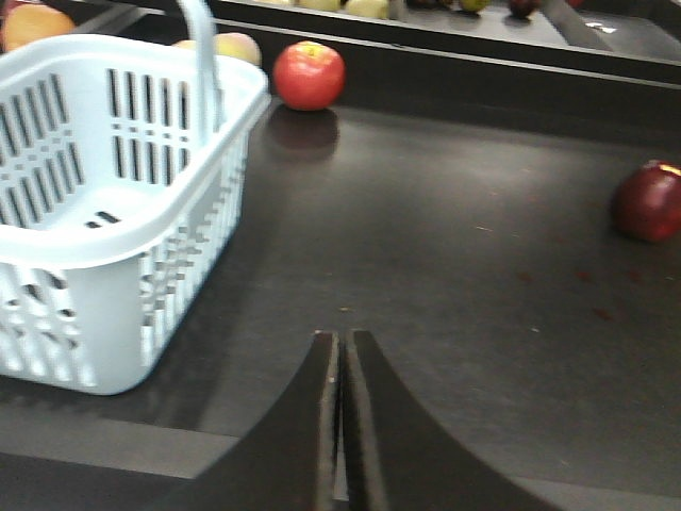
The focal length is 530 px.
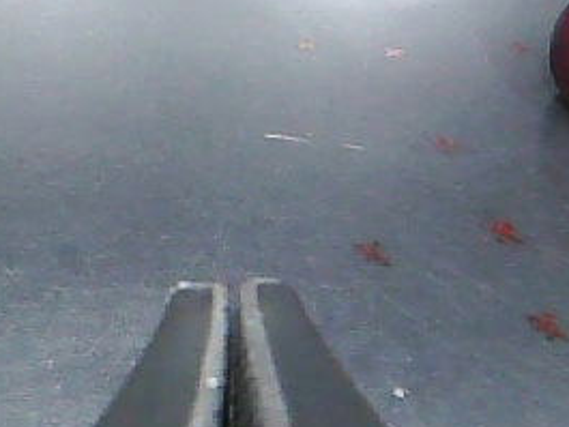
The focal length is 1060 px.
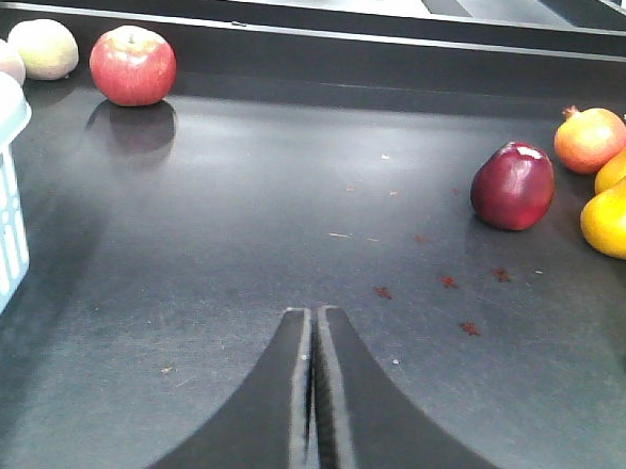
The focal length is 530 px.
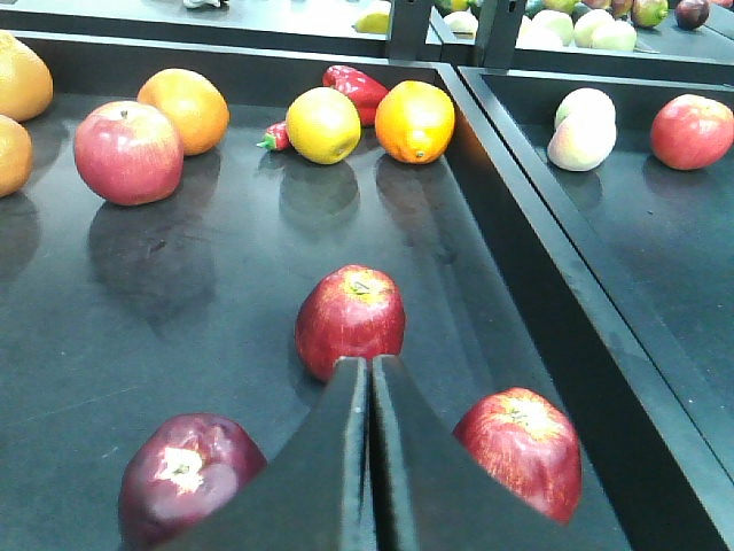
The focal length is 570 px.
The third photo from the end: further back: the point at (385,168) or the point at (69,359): The point at (385,168)
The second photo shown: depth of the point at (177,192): 18.7 inches
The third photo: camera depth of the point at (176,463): 2.5 inches
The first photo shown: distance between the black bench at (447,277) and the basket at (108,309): 12.2 inches
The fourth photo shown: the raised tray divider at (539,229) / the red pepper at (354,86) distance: 13.9 inches
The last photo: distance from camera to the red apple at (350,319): 14.2 inches
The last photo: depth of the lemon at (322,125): 24.2 inches
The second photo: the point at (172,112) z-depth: 20.4 inches
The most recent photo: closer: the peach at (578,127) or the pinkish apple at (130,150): The pinkish apple
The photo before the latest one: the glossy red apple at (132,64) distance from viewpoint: 24.6 inches
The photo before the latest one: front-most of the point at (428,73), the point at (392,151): The point at (392,151)
